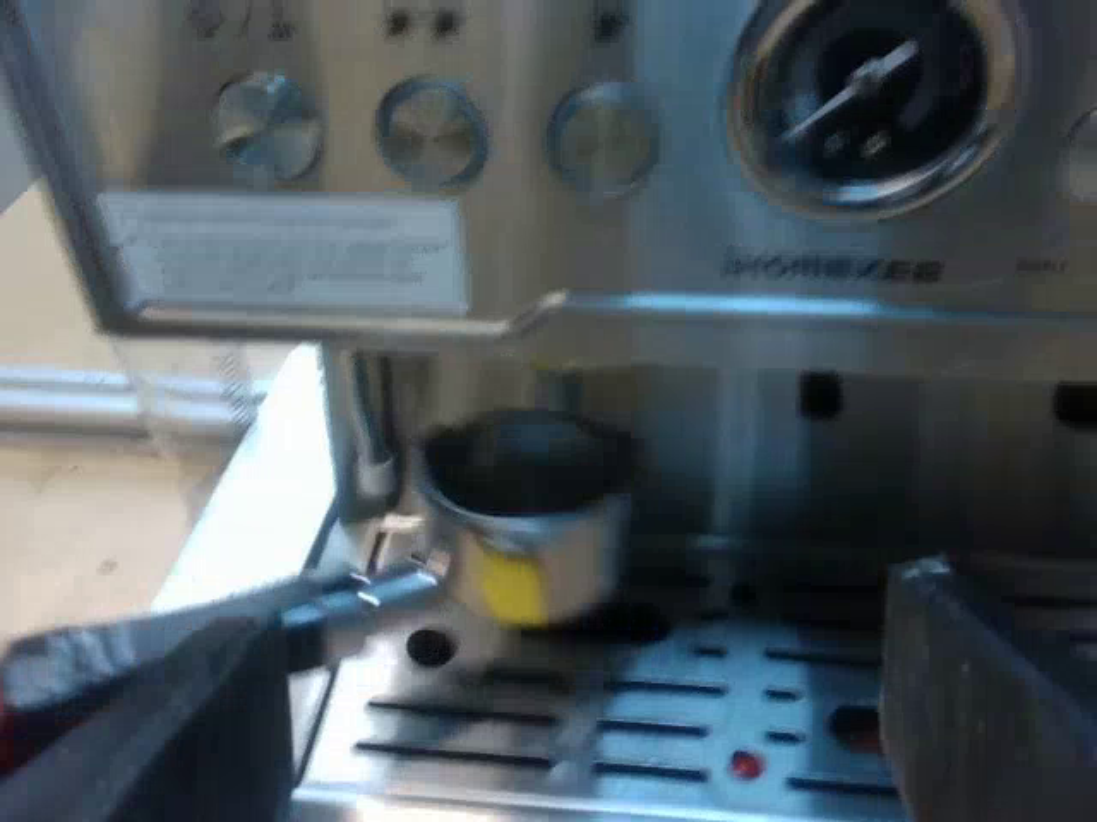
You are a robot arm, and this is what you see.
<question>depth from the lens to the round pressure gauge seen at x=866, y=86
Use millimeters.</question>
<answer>174</answer>
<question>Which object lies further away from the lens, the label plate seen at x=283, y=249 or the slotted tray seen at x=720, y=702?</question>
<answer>slotted tray</answer>
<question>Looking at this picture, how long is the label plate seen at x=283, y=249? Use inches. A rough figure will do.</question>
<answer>3</answer>
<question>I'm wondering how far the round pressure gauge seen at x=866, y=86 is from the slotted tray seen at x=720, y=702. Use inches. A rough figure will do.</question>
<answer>9</answer>
